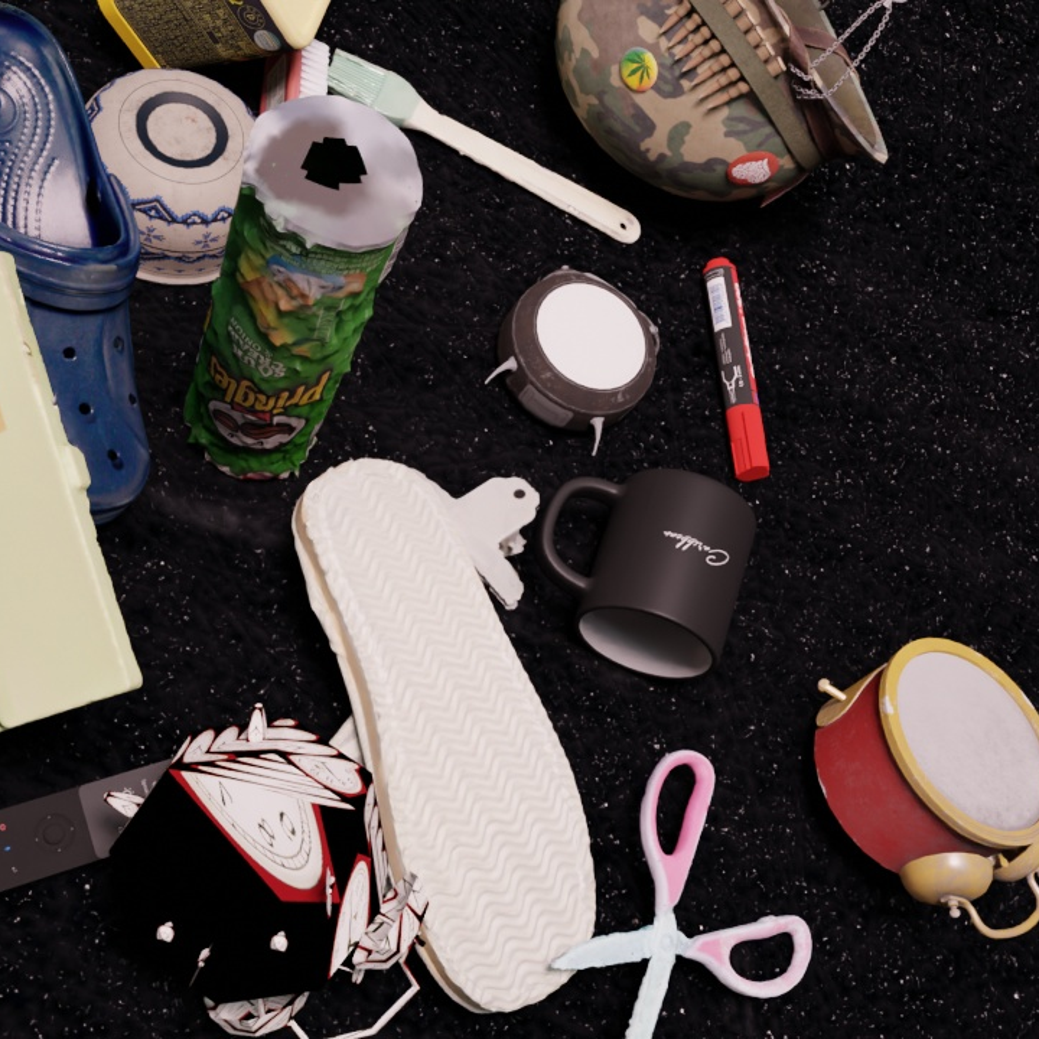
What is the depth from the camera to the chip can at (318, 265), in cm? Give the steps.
Edge pixels: (352, 100), (258, 480)
True span across the view ≈ 17.8 cm
Apparent span = sqrt((352 - 258)^2 + (480 - 100)^2) = 391 px
Focal length ≈ 1320 px
Depth = focal length * true span / apparent span = 1320 * 17.8 / 391 = 60.1 cm
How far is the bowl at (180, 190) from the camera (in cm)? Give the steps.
Edge pixels: (169, 70), (169, 285)
True span across the view ≈ 11.5 cm
Apparent span = 285 - 70 = 215 px
Depth = focal length * true span / apparent span = 1320 * 11.5 / 215 = 70.6 cm
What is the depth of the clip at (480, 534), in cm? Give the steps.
Edge pixels: (434, 488), (512, 609)
True span across the view ≈ 7.7 cm
Apparent span = sqrt((512 - 434)^2 + (609 - 488)^2) = 144 px
Depth = focal length * true span / apparent span = 1320 * 7.7 / 144 = 70.6 cm
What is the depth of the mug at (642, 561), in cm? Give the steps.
Edge pixels: (539, 544), (753, 544)
True span across the view ≈ 11.4 cm
Apparent span = 753 - 539 = 214 px
Depth = focal length * true span / apparent span = 1320 * 11.4 / 214 = 70.3 cm
